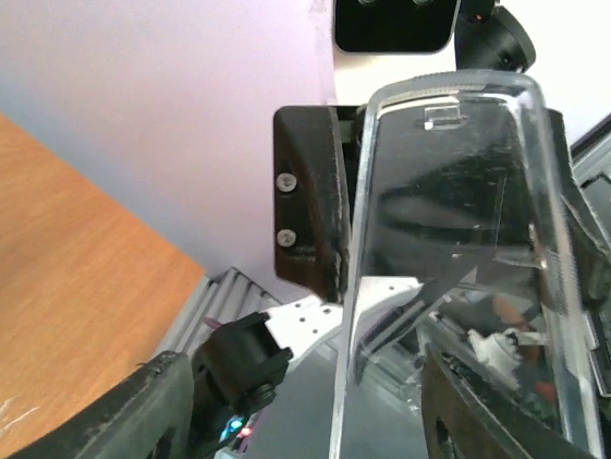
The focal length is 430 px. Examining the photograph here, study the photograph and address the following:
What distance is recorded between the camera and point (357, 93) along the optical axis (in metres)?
0.174

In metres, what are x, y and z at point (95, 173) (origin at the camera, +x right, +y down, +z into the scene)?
(-0.355, -0.094, 0.713)

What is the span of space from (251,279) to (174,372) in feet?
2.345

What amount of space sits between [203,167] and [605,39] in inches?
24.67

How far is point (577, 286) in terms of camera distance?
0.333 ft

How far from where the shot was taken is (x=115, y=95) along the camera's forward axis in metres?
0.665

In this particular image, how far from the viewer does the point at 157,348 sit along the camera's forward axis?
0.536 metres

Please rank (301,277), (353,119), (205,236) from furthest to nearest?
(205,236), (353,119), (301,277)

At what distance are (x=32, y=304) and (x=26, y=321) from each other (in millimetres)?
23

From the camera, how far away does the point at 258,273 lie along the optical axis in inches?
30.97

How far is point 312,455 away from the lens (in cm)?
57.8

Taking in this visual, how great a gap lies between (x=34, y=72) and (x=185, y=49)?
24.9 centimetres

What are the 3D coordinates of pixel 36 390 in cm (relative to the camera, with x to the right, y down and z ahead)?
(-25.5, 15.3, 40.0)

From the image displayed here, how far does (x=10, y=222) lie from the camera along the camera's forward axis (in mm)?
516

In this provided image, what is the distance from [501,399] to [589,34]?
715 millimetres

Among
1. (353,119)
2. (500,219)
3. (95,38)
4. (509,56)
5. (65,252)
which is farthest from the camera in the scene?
(95,38)

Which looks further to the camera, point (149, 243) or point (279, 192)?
point (149, 243)

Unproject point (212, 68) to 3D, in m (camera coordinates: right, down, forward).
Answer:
(-0.140, -0.244, 0.641)

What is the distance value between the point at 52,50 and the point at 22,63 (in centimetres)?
5.7

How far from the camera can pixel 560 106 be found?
0.638 meters

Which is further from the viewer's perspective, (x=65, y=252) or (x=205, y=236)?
(x=205, y=236)

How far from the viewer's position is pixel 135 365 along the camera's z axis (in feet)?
1.624

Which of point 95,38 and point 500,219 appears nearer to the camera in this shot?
point 500,219
